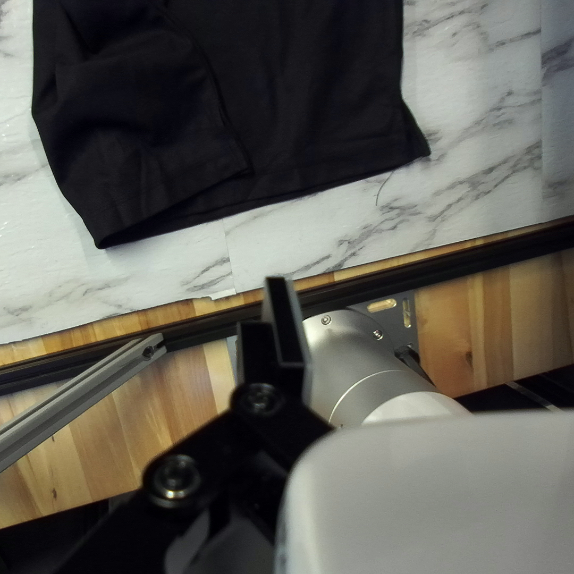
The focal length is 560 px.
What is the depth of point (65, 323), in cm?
48.3
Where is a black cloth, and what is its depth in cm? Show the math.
Location: (218, 106)
Opposite edges: (38, 129), (401, 61)
Apparent size = sqrt((401 - 38)^2 + (129 - 61)^2) = 369 px
Physical size ≈ 30.2 cm
Depth = focal length * physical size / apparent size = 560 * 30.2 / 369 = 45.8 cm
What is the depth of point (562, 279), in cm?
57.3
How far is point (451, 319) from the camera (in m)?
0.559
